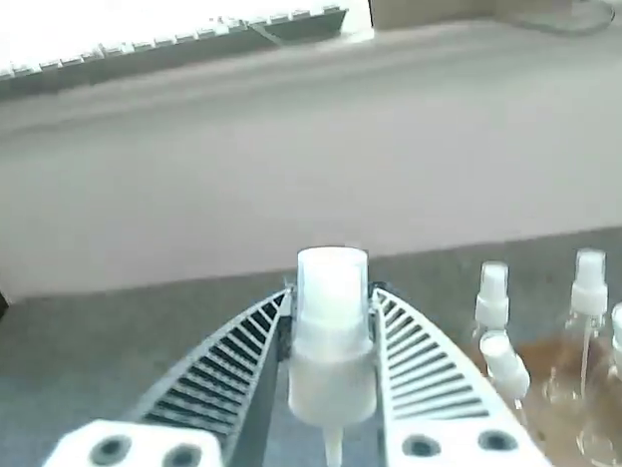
Question: Estimate the camera's range to the point at [478, 213]. Roughly is fine.
Answer: Approximately 21in

Question: How far is the point at [547, 97] from me, looking through this camera? Roughly is fine.
Answer: Approximately 18in

Question: Please tell me the depth of the point at [546, 261] as seen from the camera. Roughly is fine.
Answer: Approximately 21in

